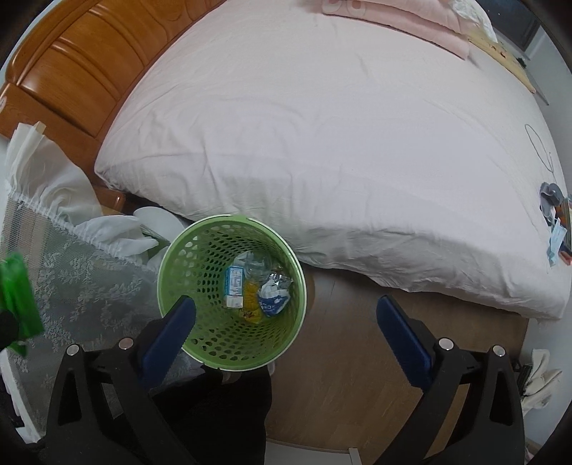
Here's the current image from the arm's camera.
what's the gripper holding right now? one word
nothing

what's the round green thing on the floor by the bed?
a bin with some trash in it

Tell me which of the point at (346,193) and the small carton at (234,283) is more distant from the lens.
small carton at (234,283)

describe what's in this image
A two-jawed gripper with blue pads is over a brown floor beside a bed with a white sheet, near a green bin with some trash in it.

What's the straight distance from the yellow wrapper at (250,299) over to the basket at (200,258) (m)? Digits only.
0.175

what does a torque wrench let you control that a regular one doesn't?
how tight the bolt gets

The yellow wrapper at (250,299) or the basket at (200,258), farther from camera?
yellow wrapper

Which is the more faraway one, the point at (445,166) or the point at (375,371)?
point at (375,371)

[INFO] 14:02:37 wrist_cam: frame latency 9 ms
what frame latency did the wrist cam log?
The wrist cam logged a frame latency of 9 ms.

